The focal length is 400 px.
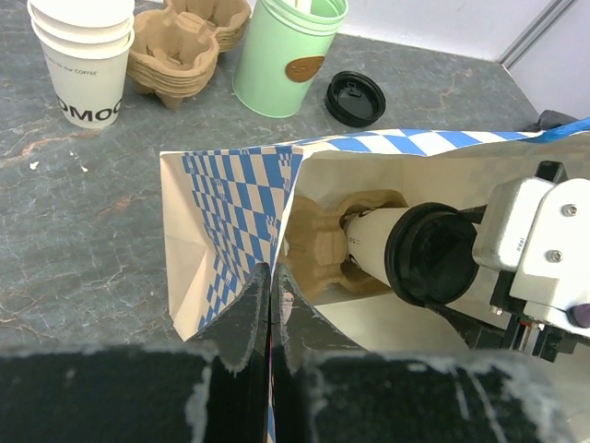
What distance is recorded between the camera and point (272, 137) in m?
0.54

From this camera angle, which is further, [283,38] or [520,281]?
[283,38]

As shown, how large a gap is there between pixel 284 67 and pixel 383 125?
219mm

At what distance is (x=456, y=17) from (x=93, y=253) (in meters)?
0.82

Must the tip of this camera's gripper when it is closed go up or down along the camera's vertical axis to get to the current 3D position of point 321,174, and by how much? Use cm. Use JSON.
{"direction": "up", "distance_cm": 6.6}

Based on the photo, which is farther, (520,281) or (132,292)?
(132,292)

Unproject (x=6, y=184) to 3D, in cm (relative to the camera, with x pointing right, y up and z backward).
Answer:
(-28.3, 3.7, -37.5)

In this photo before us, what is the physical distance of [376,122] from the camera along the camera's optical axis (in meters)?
0.64

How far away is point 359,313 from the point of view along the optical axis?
39.3 cm

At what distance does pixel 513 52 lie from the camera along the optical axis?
3.055 feet

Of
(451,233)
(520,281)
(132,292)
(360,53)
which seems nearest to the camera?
(520,281)

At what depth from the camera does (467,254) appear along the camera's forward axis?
32.7cm

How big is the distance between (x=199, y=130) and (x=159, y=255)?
18.2cm

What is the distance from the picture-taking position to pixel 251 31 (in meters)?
0.49

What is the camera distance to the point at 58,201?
0.39 m

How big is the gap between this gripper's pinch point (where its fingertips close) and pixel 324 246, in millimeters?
244

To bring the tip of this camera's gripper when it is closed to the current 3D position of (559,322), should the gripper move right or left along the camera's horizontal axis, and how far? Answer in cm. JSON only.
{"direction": "right", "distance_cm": 11.2}

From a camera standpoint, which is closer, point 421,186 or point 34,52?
point 421,186

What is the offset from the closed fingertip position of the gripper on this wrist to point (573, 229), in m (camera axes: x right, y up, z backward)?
(0.120, 0.016, -0.014)

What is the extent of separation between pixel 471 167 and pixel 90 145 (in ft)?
1.27

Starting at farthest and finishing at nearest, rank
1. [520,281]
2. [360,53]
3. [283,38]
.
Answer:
1. [360,53]
2. [283,38]
3. [520,281]

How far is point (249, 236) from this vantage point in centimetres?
17.1

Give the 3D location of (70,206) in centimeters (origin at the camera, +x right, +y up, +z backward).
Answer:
(-22.5, 1.5, -38.7)

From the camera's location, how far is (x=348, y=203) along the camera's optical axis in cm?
41.0

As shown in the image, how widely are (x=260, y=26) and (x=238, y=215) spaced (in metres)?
0.37

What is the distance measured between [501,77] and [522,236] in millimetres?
874

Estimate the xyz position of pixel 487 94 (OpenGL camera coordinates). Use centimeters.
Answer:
(39.1, 25.9, -82.8)
